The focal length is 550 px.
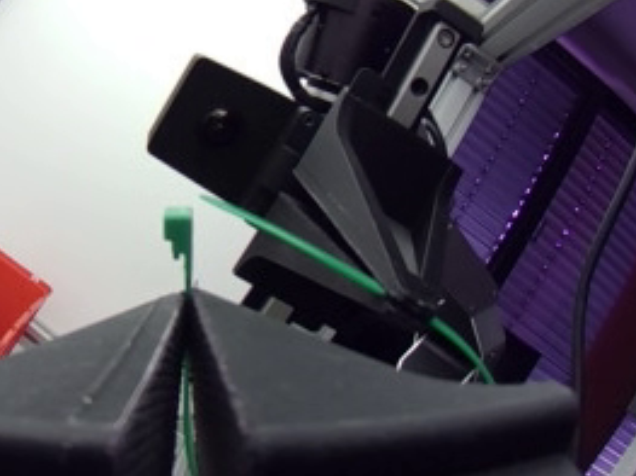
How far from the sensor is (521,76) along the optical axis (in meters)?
2.62

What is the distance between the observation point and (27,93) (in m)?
0.75

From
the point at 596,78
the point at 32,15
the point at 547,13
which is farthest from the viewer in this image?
the point at 596,78

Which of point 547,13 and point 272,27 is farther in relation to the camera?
point 272,27

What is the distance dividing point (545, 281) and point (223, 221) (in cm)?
225.5

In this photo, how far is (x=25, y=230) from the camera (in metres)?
0.77

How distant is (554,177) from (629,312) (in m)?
0.76

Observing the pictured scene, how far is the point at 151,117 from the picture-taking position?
2.556 feet

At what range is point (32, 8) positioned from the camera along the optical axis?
2.441ft

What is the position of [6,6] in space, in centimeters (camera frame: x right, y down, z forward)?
(-50.5, -38.1, 73.8)

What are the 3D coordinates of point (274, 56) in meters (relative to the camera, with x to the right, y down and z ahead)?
(-0.060, -0.272, 0.793)

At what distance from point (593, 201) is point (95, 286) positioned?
101.04 inches

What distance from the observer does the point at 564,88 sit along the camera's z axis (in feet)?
8.66

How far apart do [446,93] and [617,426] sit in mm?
2123

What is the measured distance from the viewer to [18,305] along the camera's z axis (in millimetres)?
660

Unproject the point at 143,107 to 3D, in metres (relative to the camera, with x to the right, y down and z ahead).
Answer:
(-0.259, -0.196, 0.777)

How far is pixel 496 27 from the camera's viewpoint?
2.205 feet

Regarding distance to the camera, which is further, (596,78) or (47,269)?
(596,78)

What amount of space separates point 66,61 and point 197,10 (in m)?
0.22

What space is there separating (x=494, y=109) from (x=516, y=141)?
0.635 feet

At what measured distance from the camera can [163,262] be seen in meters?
0.79

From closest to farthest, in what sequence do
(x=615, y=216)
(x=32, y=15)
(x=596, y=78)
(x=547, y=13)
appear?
1. (x=615, y=216)
2. (x=547, y=13)
3. (x=32, y=15)
4. (x=596, y=78)

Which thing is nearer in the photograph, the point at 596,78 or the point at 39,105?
the point at 39,105
